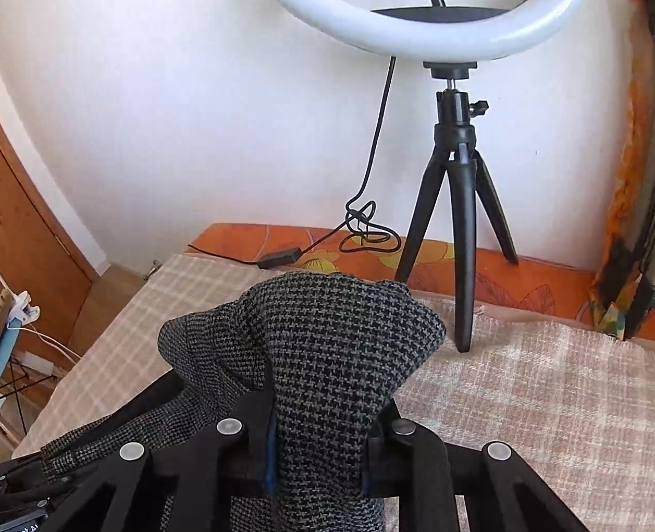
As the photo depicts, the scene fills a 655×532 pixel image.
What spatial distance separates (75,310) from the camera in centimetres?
116.6

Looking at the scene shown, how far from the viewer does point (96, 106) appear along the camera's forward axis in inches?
20.98

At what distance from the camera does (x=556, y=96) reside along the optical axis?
0.17 m

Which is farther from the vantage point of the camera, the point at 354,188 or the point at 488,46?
the point at 354,188

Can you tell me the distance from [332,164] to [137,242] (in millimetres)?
895

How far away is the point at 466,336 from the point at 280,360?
21.2cm

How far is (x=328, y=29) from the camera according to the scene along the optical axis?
17.1 cm

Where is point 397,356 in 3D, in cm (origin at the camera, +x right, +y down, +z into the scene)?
(2.1, 2.7, 9.2)

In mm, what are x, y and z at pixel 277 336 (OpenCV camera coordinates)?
(-16, 23, 100)

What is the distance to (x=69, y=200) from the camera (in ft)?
3.63

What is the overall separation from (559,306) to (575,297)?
0.081 ft

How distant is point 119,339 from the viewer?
44.1 cm

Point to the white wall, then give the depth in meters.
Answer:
[161,92], 0.429 meters

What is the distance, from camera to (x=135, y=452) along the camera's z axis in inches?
2.36

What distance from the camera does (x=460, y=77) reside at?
17.2 centimetres

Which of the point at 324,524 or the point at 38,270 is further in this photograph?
the point at 38,270

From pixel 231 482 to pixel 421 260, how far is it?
33.8cm

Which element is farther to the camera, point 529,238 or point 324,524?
point 529,238
